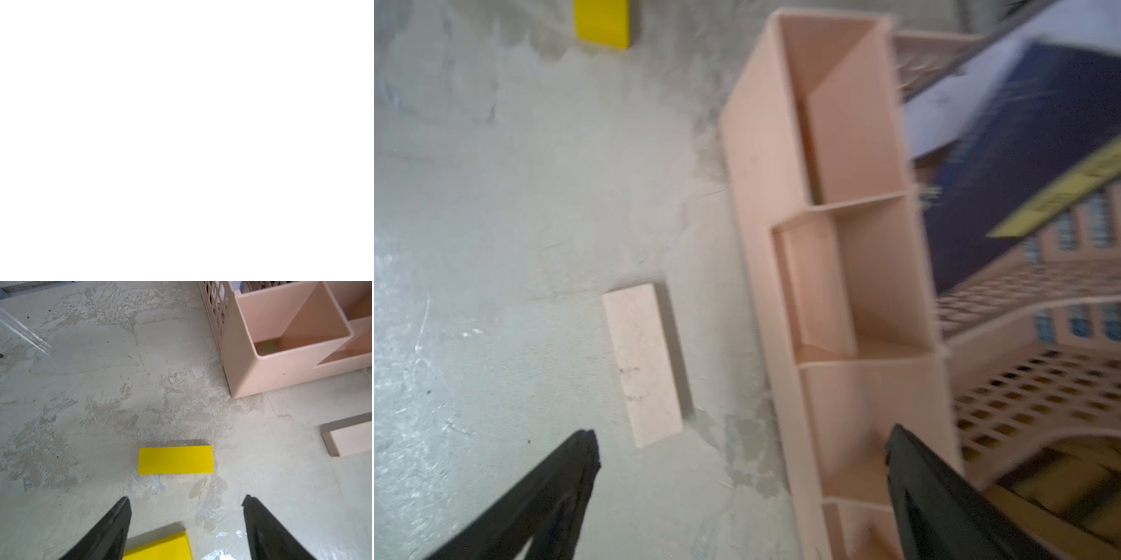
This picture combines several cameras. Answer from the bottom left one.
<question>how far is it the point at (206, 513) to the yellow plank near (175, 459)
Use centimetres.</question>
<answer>7.1</answer>
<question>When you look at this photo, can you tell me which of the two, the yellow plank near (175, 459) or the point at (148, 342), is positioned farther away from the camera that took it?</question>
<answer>point at (148, 342)</answer>
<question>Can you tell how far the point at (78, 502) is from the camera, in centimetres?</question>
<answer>20.6</answer>
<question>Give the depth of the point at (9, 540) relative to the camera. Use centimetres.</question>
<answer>20.3</answer>
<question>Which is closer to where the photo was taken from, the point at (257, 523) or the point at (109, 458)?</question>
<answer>point at (257, 523)</answer>
